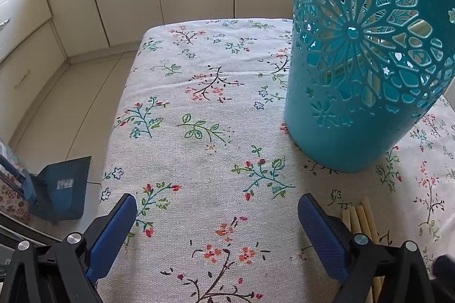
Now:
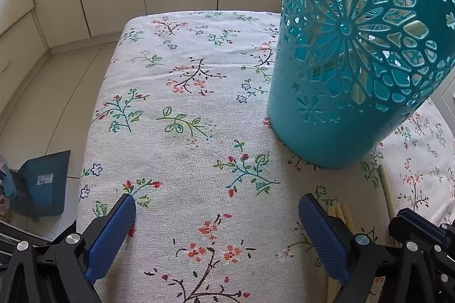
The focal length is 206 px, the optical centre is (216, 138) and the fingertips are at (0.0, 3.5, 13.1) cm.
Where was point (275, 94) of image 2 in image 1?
[290, 100]
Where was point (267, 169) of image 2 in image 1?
[283, 173]
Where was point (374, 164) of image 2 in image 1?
[390, 168]
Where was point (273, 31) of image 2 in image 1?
[289, 38]
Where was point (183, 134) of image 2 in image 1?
[202, 140]
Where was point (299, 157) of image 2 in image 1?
[315, 161]
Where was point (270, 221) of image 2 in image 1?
[285, 224]
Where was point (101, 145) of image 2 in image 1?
[122, 150]
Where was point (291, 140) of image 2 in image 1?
[307, 145]
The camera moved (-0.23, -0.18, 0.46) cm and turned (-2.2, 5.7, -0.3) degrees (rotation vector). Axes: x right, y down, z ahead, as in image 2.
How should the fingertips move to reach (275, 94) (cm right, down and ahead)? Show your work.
Same point in image 1: (290, 100)
Lens distortion: small
With the camera's turn undone = (290, 100) rotated by (2.2, -5.7, 0.3) degrees = (268, 93)
Shift in x = 268 − 275 = -7 px, too small to triangulate
Depth ≈ 14.1 cm
Right of the camera ≈ 4.2 cm
Down from the camera ≈ -3.1 cm
Offset = (right, down, depth) − fingertips = (4.2, -3.1, 14.1) − (0.0, 3.5, 13.1) = (4.2, -6.6, 1.0) cm
Between the fingers? no
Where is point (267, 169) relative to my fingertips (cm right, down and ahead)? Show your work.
Same point in image 1: (283, 173)
Lens distortion: small
With the camera's turn undone = (283, 173) rotated by (2.2, -5.7, 0.3) degrees = (261, 164)
Shift in x = 261 − 267 = -6 px, too small to triangulate
Depth ≈ 13.6 cm
Right of the camera = (x − centre x) × depth / focal length = (267 − 216) × 13.6 / 206 = 3.4 cm
Down from the camera = (y − centre y) × depth / focal length = (169 − 138) × 13.6 / 206 = 2.0 cm
Offset = (right, down, depth) − fingertips = (3.4, 2.0, 13.6) − (0.0, 3.5, 13.1) = (3.4, -1.5, 0.5) cm
Between the fingers? maybe
